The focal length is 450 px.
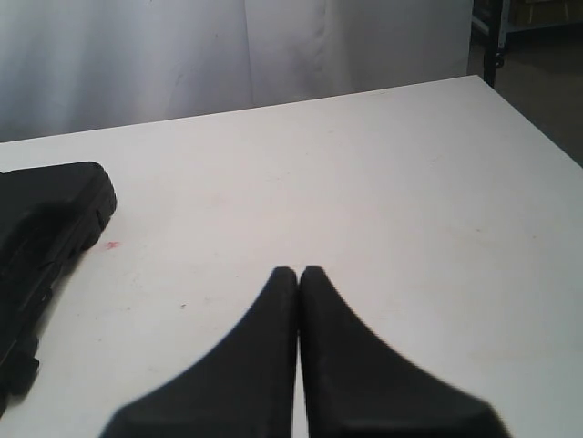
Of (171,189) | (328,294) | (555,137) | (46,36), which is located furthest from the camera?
(555,137)

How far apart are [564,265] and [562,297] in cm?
3.5

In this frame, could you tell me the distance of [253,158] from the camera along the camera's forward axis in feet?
1.813

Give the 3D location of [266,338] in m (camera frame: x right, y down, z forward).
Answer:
(-0.004, 0.024, 0.080)

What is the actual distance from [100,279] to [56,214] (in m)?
0.075

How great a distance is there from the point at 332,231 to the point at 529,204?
183 millimetres

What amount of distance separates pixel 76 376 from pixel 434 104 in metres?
0.520

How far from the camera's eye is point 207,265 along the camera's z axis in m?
0.405

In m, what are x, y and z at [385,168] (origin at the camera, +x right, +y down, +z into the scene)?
(0.106, -0.036, 0.499)

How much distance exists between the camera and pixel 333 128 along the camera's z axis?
591mm

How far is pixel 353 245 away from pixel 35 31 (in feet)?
2.244

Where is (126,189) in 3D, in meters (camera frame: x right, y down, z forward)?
(-0.193, -0.013, 0.529)

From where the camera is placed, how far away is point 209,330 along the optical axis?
34.4 centimetres

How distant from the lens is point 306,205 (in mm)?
459

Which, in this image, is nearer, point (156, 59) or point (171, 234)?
point (171, 234)

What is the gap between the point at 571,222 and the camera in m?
0.393

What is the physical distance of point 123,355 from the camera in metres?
0.336

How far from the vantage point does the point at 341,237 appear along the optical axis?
0.412 meters

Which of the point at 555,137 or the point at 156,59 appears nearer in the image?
the point at 156,59

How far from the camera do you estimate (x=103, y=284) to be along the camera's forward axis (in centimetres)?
40.1

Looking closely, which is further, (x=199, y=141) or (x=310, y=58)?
(x=310, y=58)

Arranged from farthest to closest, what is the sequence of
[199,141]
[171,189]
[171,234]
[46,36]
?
[46,36]
[199,141]
[171,189]
[171,234]

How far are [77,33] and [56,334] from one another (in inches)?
23.05
